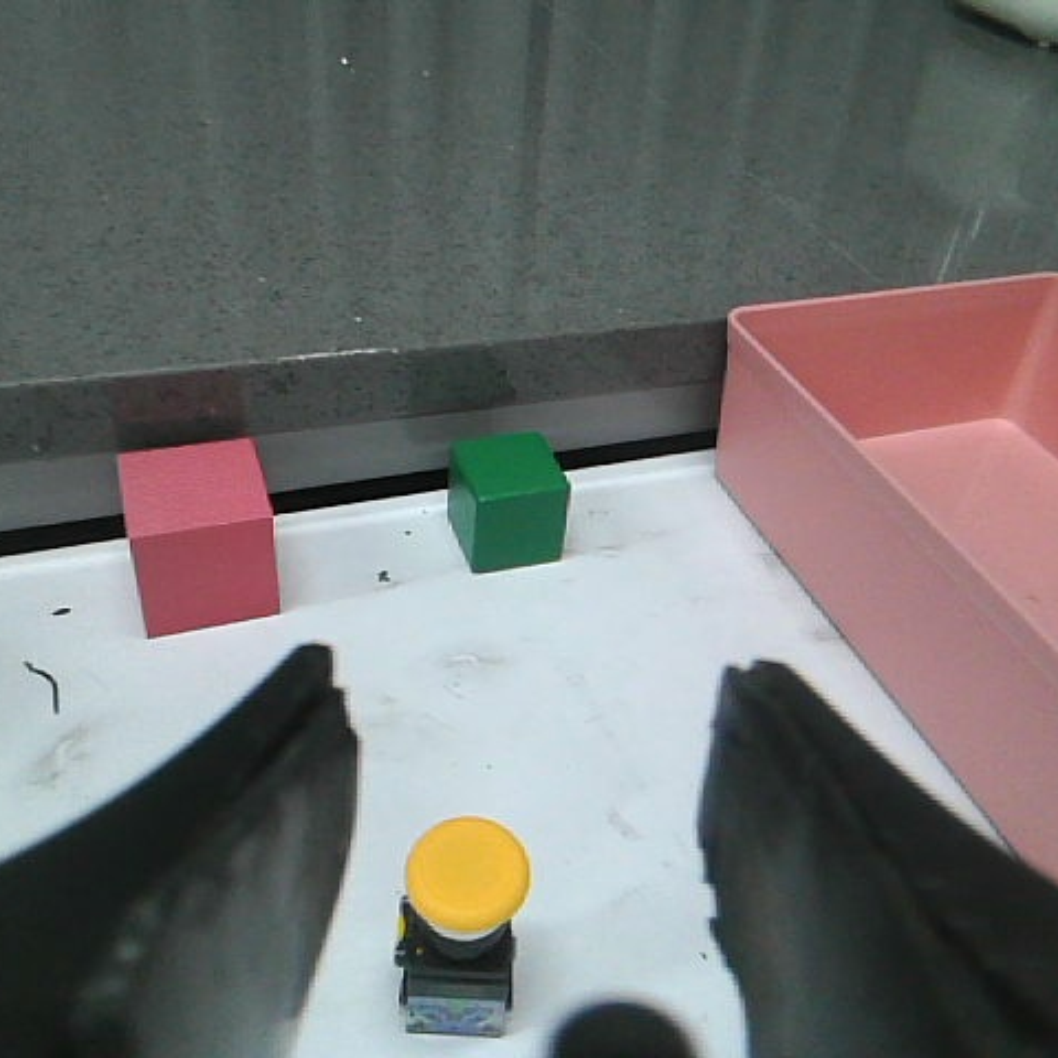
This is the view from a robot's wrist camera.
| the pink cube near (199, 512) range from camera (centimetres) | 46.7 |
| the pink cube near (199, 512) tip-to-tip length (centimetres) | 8.4 |
